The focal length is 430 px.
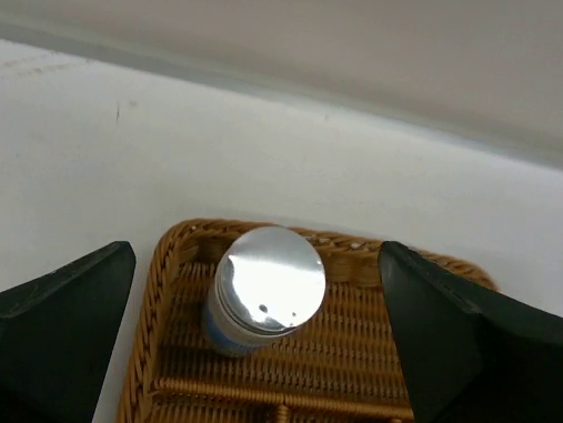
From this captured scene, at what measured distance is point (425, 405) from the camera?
10.8cm

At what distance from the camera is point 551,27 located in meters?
0.406

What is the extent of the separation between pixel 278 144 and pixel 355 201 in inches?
4.00

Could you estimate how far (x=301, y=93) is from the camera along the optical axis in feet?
1.668

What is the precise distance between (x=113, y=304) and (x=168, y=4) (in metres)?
0.389

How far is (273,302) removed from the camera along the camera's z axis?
8.79 inches

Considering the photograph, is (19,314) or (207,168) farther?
(207,168)

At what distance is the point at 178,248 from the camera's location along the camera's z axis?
1.064ft

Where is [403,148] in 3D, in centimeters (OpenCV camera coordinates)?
(14.2, -7.4, 50.6)

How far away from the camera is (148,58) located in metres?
0.477

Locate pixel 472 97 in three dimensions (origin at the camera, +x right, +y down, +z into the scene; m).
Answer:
(0.221, -0.133, 0.504)

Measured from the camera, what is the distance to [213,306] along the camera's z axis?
0.248 m

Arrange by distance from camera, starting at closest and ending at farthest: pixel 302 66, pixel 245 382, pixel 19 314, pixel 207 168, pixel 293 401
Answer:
pixel 19 314 → pixel 293 401 → pixel 245 382 → pixel 207 168 → pixel 302 66

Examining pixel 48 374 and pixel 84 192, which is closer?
pixel 48 374

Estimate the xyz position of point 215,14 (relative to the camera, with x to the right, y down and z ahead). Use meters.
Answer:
(-0.068, -0.202, 0.438)

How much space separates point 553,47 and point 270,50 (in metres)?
0.284

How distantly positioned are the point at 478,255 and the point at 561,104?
0.668 ft

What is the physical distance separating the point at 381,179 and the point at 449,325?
394mm

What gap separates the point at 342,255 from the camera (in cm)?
36.2

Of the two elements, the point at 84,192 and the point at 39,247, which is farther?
the point at 84,192

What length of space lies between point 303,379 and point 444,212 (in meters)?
0.244

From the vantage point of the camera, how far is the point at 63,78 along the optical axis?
0.434 metres

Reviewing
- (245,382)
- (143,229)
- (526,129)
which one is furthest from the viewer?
(526,129)
